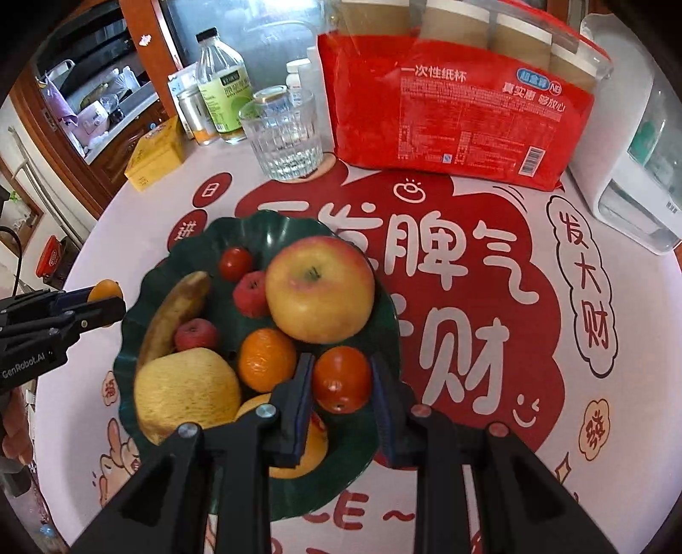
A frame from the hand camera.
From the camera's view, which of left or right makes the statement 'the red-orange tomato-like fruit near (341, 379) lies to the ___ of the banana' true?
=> Right.
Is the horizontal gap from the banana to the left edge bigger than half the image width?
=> No.
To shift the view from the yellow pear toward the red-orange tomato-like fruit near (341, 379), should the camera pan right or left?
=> Right.
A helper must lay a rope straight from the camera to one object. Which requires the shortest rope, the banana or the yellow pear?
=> The yellow pear.
